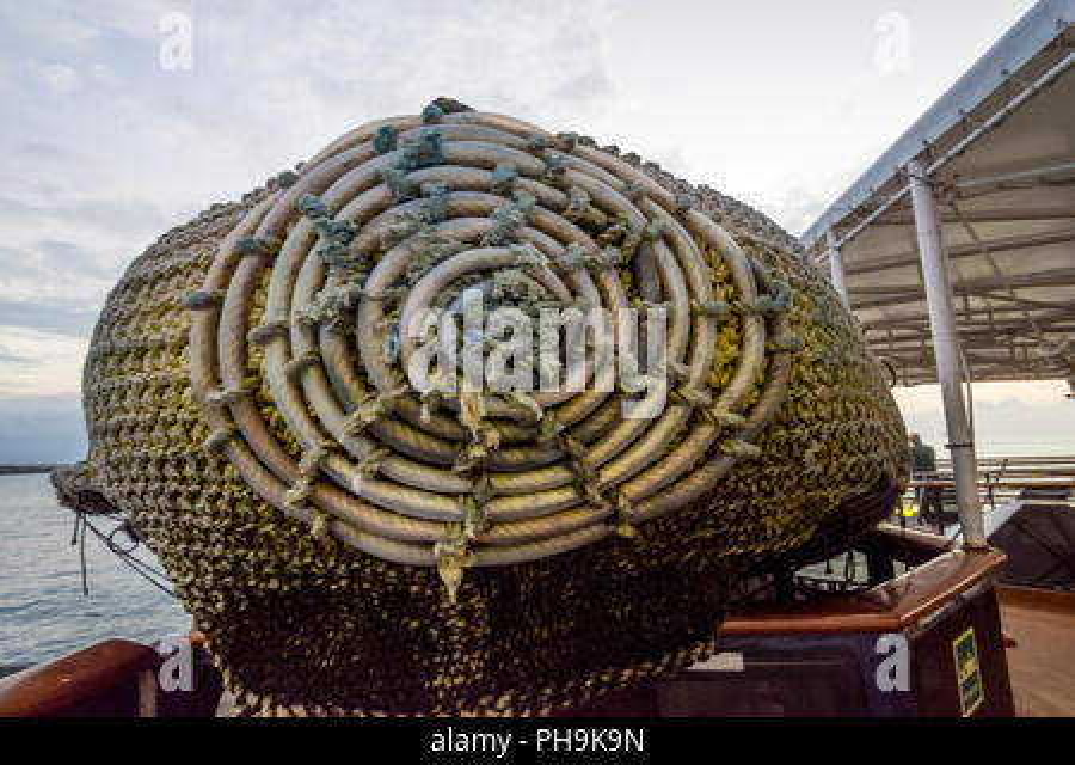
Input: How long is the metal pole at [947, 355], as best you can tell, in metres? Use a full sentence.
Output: At full length, the metal pole at [947, 355] measures close to 1.81 meters.
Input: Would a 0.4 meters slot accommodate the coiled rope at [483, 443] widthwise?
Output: No
